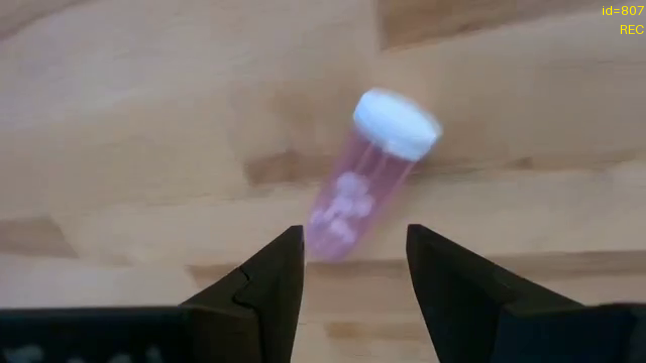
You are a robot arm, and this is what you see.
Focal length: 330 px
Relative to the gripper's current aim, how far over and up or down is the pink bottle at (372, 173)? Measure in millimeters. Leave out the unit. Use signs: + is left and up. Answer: -5, 16
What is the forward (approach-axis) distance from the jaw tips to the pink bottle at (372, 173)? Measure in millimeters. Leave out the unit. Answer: 17
